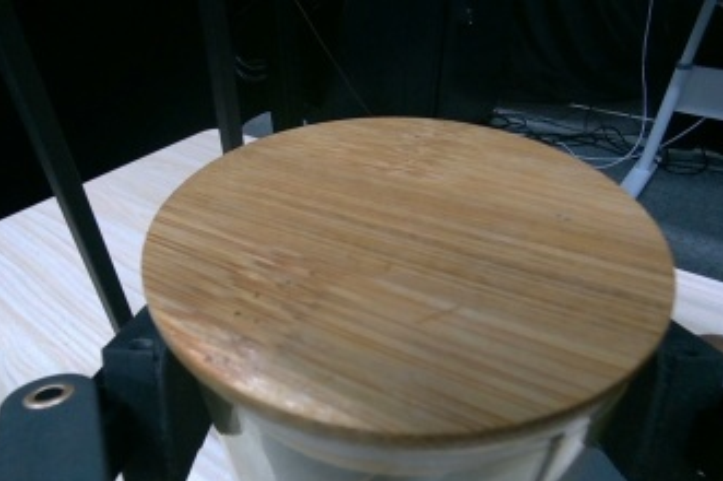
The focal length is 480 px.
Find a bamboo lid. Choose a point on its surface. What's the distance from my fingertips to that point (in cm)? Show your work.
Where the fingertips would meet: pixel (384, 289), depth ≈ 11.2 cm
Bamboo lid: pixel (409, 289), depth ≈ 6.5 cm
Ahead = object depth - fingertip depth = 6.5 - 11.2 = -4.7 cm
Right of the fingertips ≈ 0.0 cm
Down from the fingertips ≈ -0.3 cm
Total distance = sqrt(ahead^2 + right^2 + down^2) = sqrt((-4.7)^2 + 0.0^2 + (-0.3)^2) = 4.7 cm
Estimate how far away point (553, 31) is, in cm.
185.9
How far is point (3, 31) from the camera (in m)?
0.167
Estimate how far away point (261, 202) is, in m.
0.082
